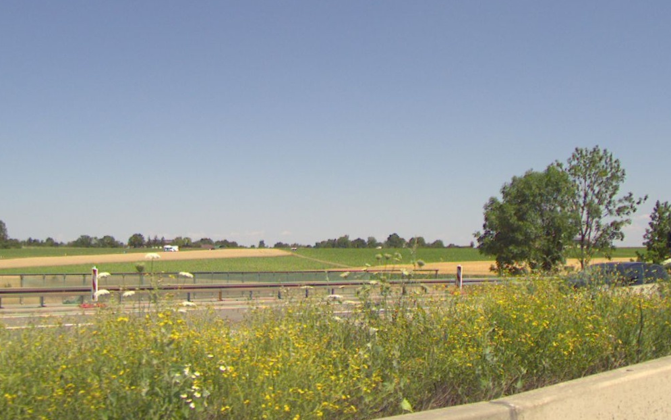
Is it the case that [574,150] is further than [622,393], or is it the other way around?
[574,150]

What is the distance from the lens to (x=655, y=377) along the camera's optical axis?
144 inches

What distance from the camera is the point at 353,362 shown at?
2986 mm

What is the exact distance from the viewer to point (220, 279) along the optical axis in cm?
2468

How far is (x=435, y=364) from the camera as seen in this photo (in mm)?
3690

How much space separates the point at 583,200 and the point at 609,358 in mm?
41107

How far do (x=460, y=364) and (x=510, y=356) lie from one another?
47cm

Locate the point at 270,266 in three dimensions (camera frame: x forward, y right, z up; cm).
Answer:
(2768, -276, -228)

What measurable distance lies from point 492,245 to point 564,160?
6785 mm

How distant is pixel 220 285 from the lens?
2471 cm

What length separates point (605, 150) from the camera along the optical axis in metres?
43.0

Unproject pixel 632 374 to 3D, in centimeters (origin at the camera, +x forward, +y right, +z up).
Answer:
(355, 149, -81)

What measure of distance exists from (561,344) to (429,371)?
93cm

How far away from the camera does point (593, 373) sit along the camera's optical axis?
3813 mm

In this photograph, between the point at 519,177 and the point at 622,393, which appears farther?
the point at 519,177

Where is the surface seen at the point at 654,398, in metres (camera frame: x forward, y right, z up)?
(3.65, 1.64, -0.95)

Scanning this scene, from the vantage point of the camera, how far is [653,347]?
4.65 meters

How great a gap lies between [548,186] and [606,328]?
38.7 metres

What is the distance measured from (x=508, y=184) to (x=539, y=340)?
38473 millimetres

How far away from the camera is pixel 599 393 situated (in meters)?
3.34

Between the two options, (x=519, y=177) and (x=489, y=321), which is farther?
(x=519, y=177)

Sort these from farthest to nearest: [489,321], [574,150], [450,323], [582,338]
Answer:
[574,150]
[489,321]
[582,338]
[450,323]

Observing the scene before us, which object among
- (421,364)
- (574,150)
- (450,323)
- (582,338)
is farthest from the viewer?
(574,150)
